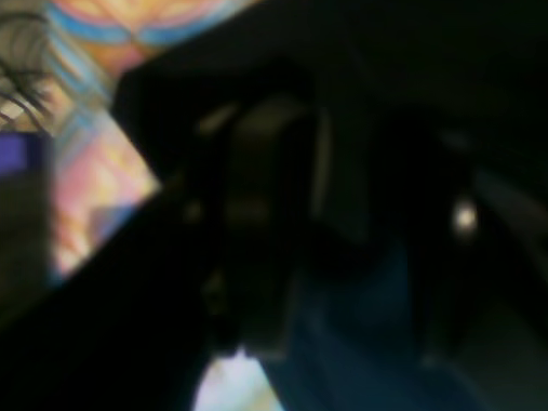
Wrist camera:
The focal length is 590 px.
the spot at x=82, y=65 depth estimate: 18.1 cm
the spot at x=365, y=71 depth estimate: 15.7 cm
sensor-to-spot at x=341, y=42 distance: 15.8 cm
